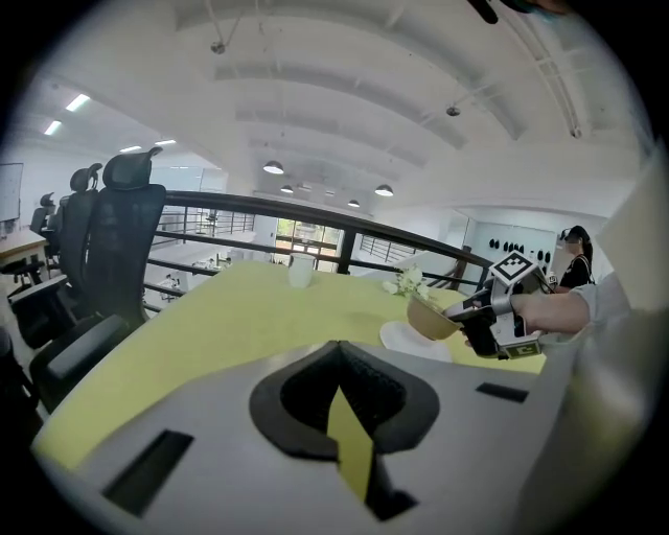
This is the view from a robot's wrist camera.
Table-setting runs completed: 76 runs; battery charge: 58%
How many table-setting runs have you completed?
76 runs
Compute the depth of the point at (200,181) in camera coordinates. Report lengths in m.
3.68 meters
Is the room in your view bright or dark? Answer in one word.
Bright
how far away is the plate located at (410,342) from the camera in this shot
Report lengths in m.
0.29 meters
what is distance between the bowl located at (429,318) and the plate located at (410,342)
Report lengths in m.
0.09 meters
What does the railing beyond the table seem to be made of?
The dark railing seems to be made of metal.
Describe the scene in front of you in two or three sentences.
You are looking through a wide, round lens at a yellow-green tabletop with a white cup, a white plate and some white flowers on it. On the right, a hand-held gripper is at a tan bowl, and a person with dark hair is in the background. Black office chairs stand on the left, and a dark railing overlooks a large white room with hanging lamps.
Give me the direct distance from the point at (354,138) to the point at (284,206). Report lengths in m.
4.21 meters
